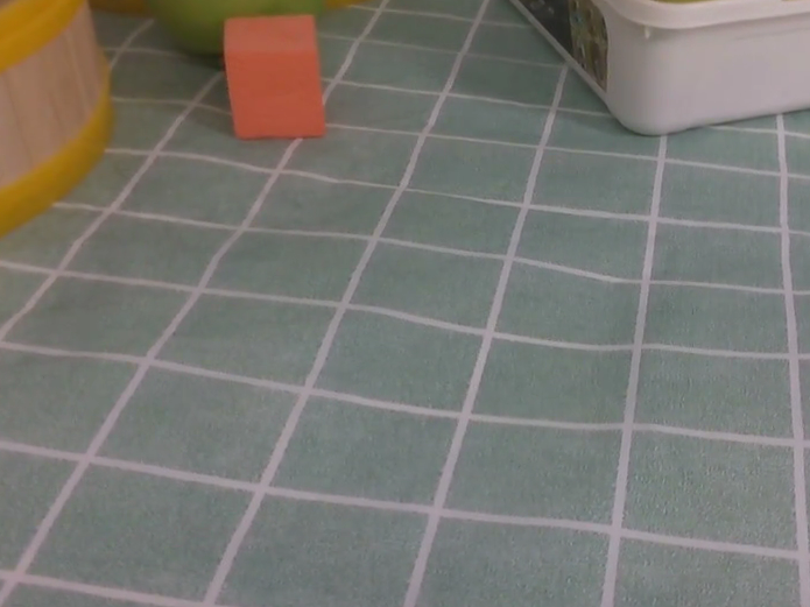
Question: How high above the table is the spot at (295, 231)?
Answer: 0 mm.

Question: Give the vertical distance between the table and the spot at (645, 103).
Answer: 16 mm.

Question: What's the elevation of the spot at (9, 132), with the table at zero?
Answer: 32 mm.

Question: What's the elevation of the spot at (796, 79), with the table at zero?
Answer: 20 mm.

